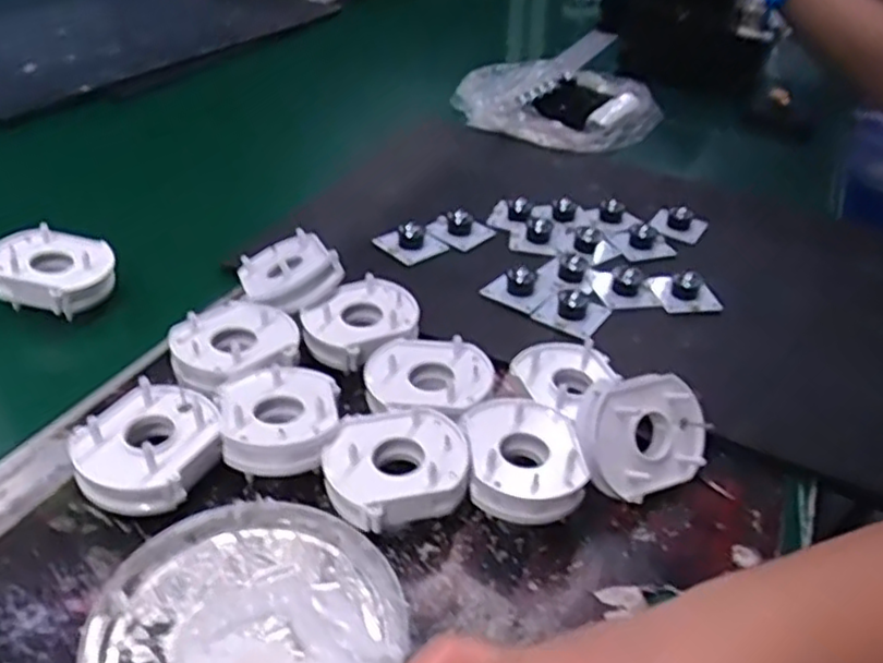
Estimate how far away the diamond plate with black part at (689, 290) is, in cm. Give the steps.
Edges: (647, 280), (722, 309)
Real size ≈ 5.9 cm
Apparent size = √((722 - 647)² + (309 - 280)²) = 80 px
Focal length ≈ 750 px
Distance = focal length · real size / apparent size = 750 · 5.9 / 80 = 55.3 cm
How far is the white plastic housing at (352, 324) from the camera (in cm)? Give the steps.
Edges: (309, 351), (412, 295)
Real size ≈ 7.3 cm
Apparent size = √((412 - 309)² + (351 - 295)²) = 117 px
Distance = focal length · real size / apparent size = 750 · 7.3 / 117 = 46.8 cm
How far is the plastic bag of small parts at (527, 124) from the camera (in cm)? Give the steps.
Edges: (461, 83), (654, 128)
Real size ≈ 22.3 cm
Apparent size = √((654 - 461)² + (128 - 83)²) = 198 px
Distance = focal length · real size / apparent size = 750 · 22.3 / 198 = 84.5 cm
